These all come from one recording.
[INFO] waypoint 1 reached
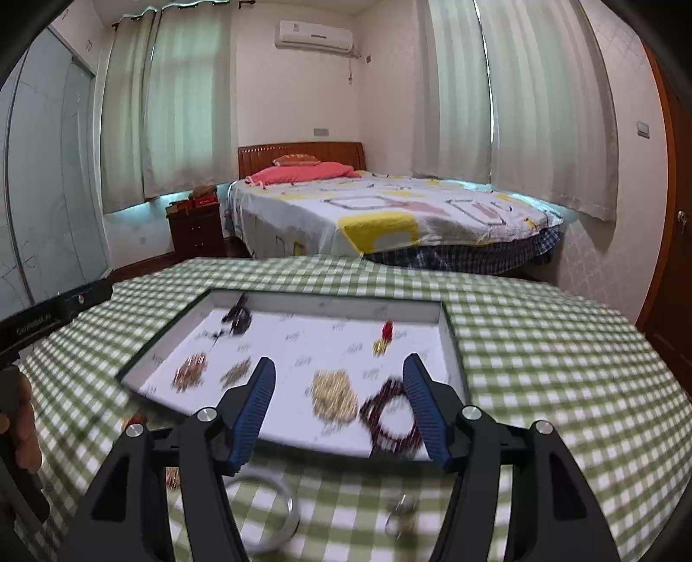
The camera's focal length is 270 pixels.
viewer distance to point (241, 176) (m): 2.21
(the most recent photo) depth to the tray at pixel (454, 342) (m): 0.24
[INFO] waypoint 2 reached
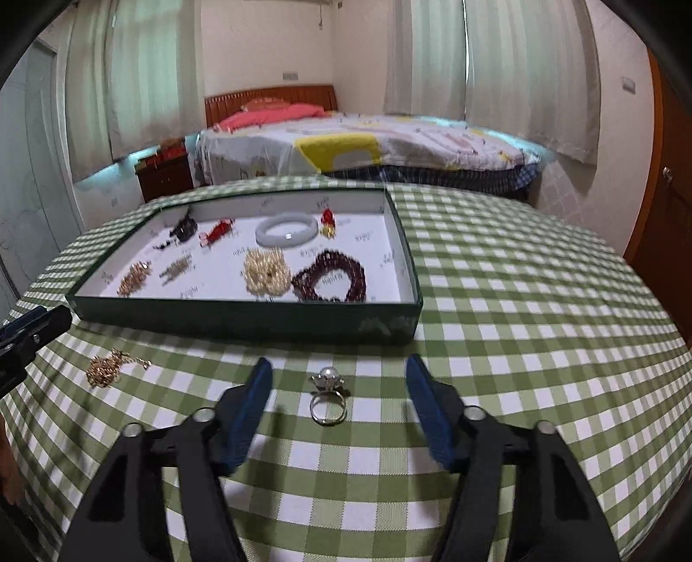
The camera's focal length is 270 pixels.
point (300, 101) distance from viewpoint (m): 2.19
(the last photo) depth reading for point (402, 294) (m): 0.19
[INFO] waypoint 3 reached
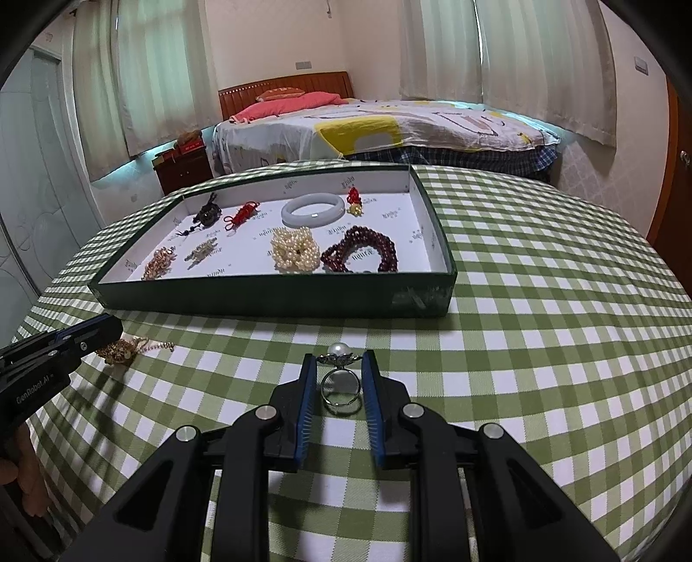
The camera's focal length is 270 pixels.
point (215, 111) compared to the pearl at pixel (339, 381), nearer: pearl at pixel (339, 381)
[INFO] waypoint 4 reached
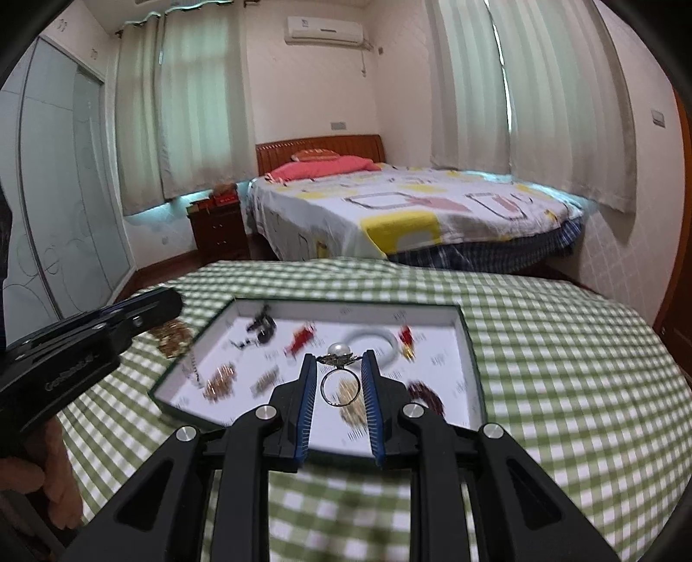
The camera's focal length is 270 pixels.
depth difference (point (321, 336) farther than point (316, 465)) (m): 0.15
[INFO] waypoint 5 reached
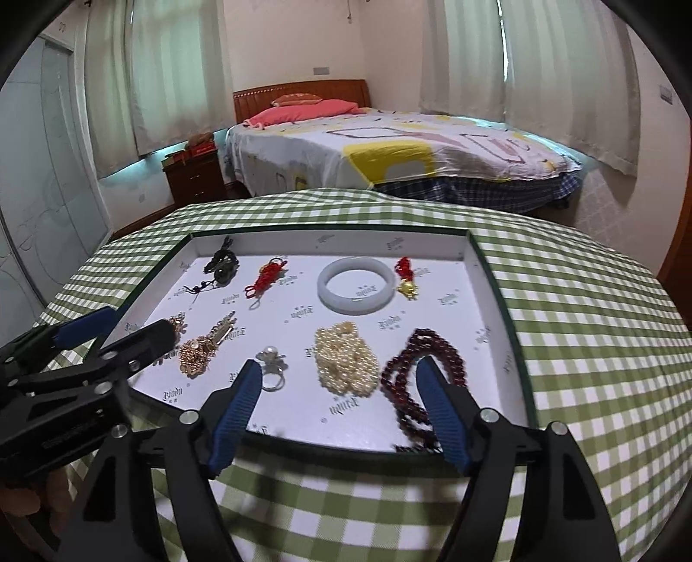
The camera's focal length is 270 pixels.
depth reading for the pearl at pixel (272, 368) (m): 0.18
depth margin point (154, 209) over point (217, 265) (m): 1.70
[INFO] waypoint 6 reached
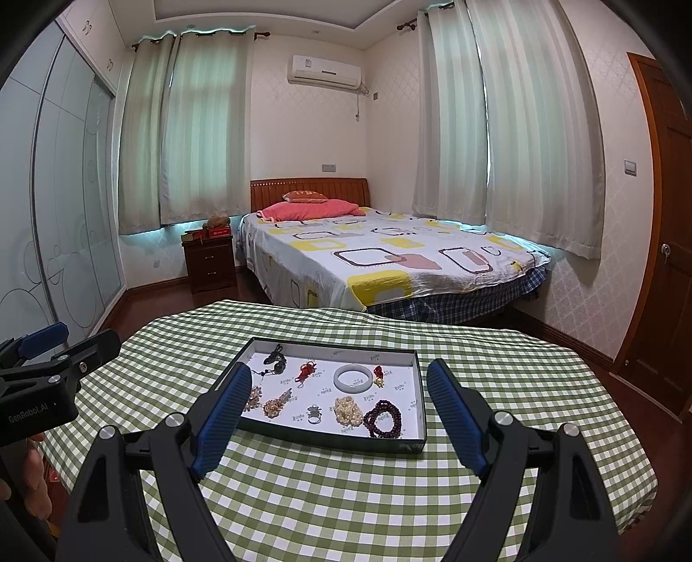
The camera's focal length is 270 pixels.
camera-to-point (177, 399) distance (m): 0.39
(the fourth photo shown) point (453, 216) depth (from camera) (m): 0.65
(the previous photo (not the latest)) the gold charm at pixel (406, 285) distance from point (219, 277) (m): 0.19
